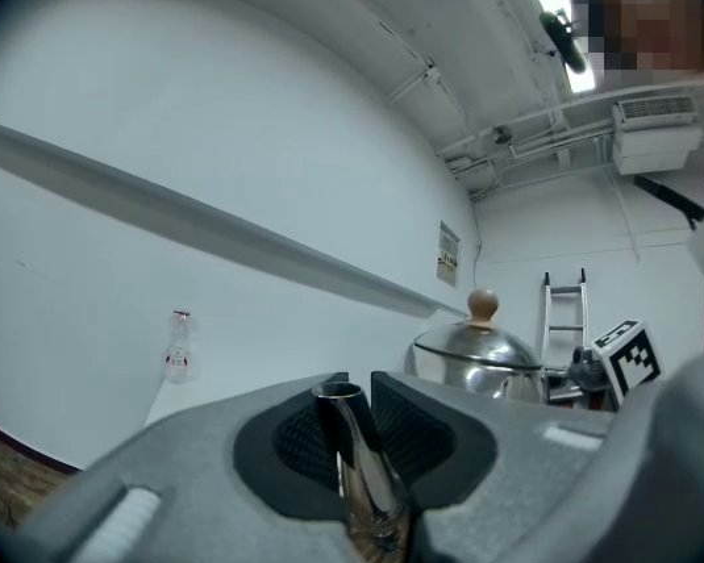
the spot at (487, 167) depth value ... 6.0 ft.
the spot at (455, 190) depth value ... 6.9 ft.
the spot at (482, 137) depth value ... 5.0 ft.
the spot at (305, 279) depth value ... 3.4 ft.
the spot at (517, 328) depth value ... 5.6 ft.
the spot at (384, 368) depth value ... 4.6 ft.
